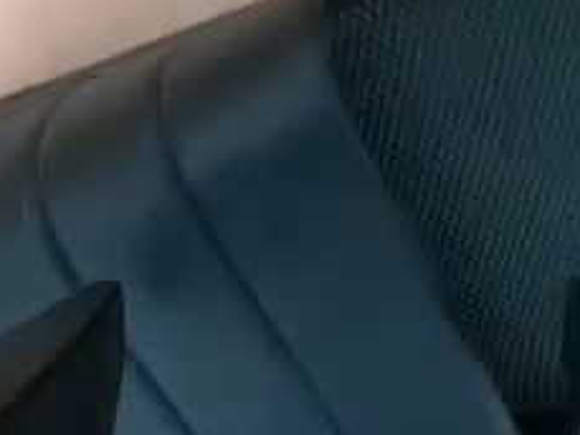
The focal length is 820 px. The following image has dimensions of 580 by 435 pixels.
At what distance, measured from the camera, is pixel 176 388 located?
4.99 inches

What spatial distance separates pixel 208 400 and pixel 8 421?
60 millimetres

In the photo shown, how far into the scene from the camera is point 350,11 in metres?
0.114

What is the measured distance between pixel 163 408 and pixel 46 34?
7.9 cm

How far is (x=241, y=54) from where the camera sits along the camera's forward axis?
0.104 m

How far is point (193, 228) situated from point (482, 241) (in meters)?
0.050

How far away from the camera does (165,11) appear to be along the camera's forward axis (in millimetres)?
158

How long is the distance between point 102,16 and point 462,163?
77 millimetres

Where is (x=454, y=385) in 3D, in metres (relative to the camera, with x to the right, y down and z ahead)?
(0.023, 0.023, 0.117)

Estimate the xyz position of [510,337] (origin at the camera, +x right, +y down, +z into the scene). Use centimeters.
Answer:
(3.7, 2.0, 14.1)

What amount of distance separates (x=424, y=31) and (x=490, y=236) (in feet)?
0.117

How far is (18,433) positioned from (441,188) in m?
0.077

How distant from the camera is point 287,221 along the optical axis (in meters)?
0.107

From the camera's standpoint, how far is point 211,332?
0.119 meters

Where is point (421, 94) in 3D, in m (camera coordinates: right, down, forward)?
(0.019, -0.018, 0.122)

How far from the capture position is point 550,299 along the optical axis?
0.140 meters

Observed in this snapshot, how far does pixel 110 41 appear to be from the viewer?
0.529ft

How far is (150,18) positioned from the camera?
0.521 feet
